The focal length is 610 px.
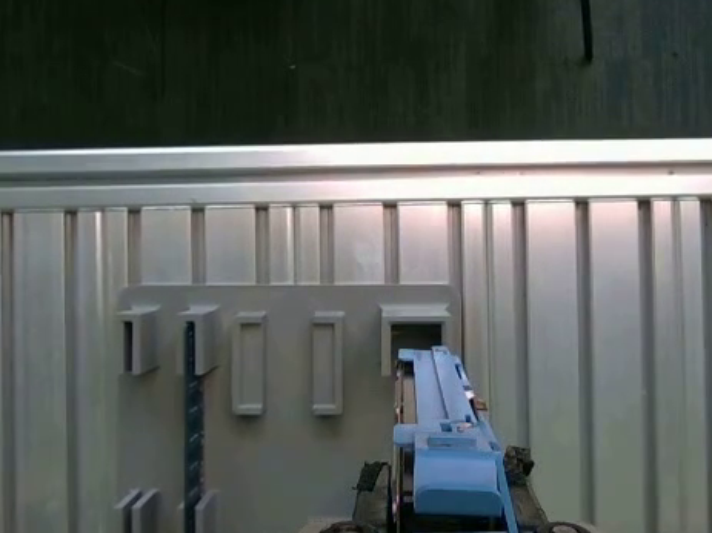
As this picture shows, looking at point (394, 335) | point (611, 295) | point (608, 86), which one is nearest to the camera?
point (394, 335)

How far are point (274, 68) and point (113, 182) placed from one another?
87.3 cm

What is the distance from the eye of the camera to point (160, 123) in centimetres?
120.9

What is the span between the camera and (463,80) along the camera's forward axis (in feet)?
3.826

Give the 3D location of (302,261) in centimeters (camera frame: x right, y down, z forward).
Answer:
(-3.2, -0.3, 37.8)

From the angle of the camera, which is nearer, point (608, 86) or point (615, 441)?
point (615, 441)

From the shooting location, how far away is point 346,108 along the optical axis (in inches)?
46.54

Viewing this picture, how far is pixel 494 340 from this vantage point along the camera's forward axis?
0.373m

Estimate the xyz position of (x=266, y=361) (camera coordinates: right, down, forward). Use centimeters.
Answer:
(-5.3, 5.7, 37.3)

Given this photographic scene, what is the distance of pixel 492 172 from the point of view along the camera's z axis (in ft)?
1.220

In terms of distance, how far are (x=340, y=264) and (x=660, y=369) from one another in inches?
8.23

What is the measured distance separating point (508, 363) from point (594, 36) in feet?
3.306

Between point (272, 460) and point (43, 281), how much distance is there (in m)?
0.178

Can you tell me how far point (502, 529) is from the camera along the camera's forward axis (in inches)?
4.96

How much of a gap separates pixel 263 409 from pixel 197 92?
96.8 cm

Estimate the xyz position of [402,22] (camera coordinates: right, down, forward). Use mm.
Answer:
(91, -481, 1171)

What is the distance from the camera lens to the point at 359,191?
0.375m

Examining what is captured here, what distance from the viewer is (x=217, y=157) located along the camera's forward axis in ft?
1.240

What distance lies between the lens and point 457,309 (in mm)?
369

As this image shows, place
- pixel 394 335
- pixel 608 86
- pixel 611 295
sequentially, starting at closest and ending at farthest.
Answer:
pixel 394 335 → pixel 611 295 → pixel 608 86

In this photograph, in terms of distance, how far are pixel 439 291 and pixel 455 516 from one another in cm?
24.7

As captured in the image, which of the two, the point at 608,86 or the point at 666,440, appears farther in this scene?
the point at 608,86

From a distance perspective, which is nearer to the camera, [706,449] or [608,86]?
[706,449]
